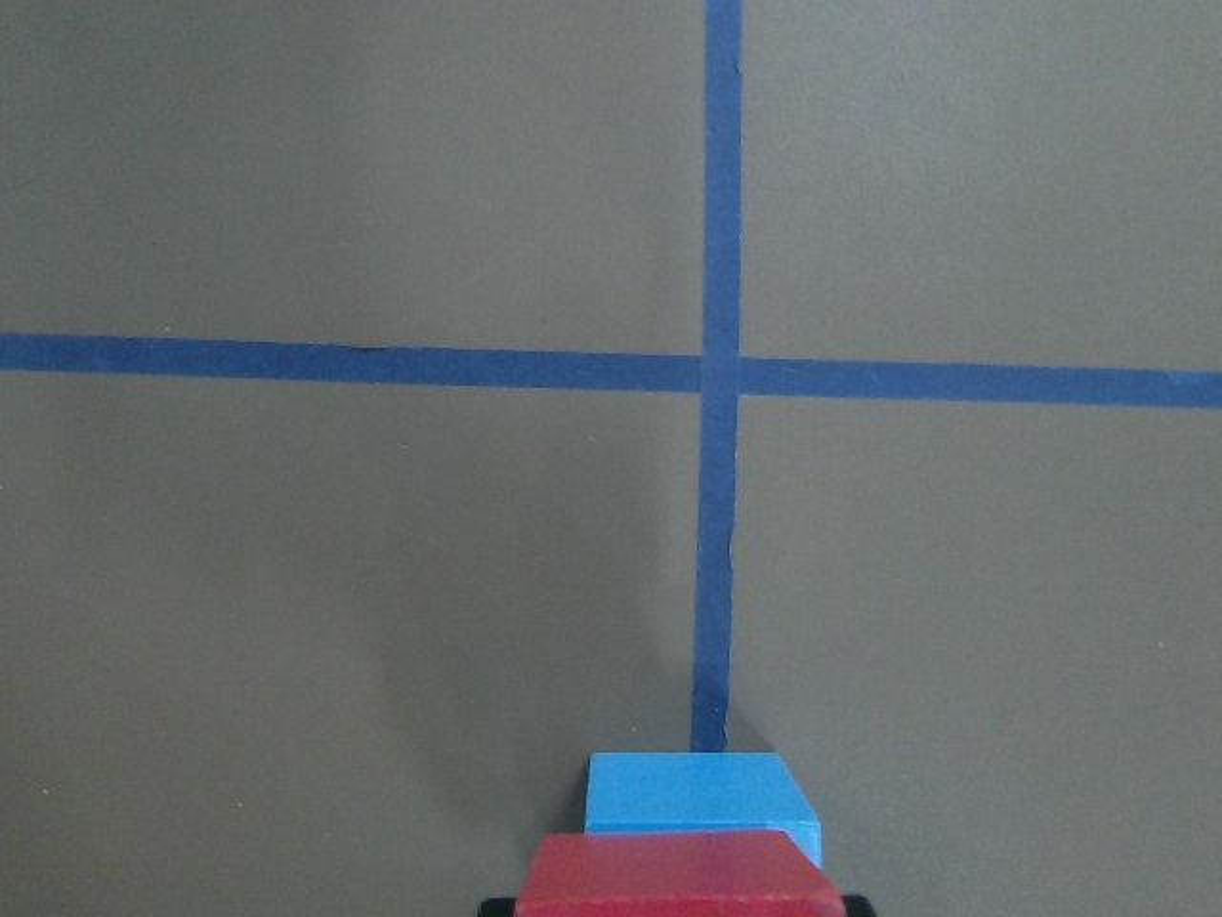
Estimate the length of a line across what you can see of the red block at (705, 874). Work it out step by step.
Real size ≈ 5.0 cm
Edge pixels: (529, 874), (823, 874)
Size in the image = 823 - 529 = 294 px
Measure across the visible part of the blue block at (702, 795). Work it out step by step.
Real size ≈ 5.5 cm
Edge pixels: (590, 780), (815, 812)
Size in the image = √((815 - 590)² + (812 - 780)²) = 227 px
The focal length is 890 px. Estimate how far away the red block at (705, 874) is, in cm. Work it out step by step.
Depth = focal length × real size / size in the image = 890 × 5.0 / 294 = 15.1 cm
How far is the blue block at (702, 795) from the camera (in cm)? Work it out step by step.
Depth = focal length × real size / size in the image = 890 × 5.5 / 227 = 21.6 cm
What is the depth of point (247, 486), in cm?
23.6
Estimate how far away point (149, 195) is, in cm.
23.7
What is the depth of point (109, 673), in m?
0.235
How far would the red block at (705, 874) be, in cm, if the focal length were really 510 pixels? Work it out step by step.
Depth = focal length × real size / size in the image = 510 × 5.0 / 294 = 8.7 cm
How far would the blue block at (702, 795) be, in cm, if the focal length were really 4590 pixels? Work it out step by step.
Depth = focal length × real size / size in the image = 4590 × 5.5 / 227 = 111.2 cm
